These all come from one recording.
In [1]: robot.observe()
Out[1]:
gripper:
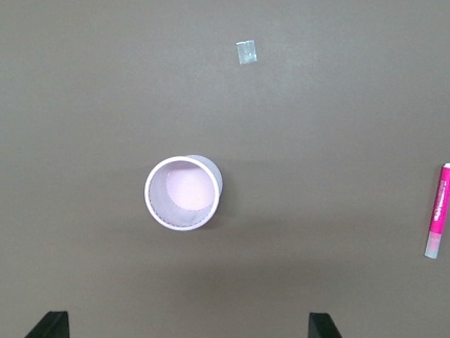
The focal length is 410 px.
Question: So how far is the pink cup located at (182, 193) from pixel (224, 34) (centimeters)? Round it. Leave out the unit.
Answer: 23

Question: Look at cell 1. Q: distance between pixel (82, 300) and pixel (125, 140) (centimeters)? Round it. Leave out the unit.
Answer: 25

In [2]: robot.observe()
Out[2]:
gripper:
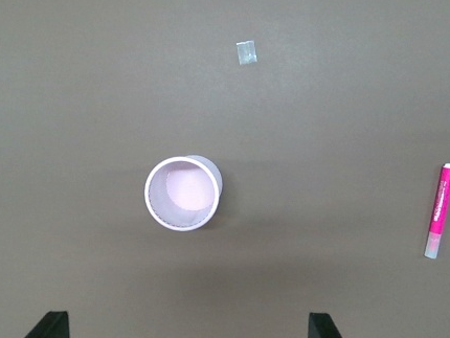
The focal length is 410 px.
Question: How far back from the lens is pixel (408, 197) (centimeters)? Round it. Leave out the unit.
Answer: 56

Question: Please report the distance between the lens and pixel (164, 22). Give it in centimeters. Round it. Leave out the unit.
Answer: 55

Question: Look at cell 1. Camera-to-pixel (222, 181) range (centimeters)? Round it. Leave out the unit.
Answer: 57

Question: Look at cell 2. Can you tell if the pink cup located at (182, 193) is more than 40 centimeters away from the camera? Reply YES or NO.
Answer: YES.

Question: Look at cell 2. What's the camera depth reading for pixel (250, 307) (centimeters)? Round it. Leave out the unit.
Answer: 59

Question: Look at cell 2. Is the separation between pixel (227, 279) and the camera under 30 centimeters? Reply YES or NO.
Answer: NO.

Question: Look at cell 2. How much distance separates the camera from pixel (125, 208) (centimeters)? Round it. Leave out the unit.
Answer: 59

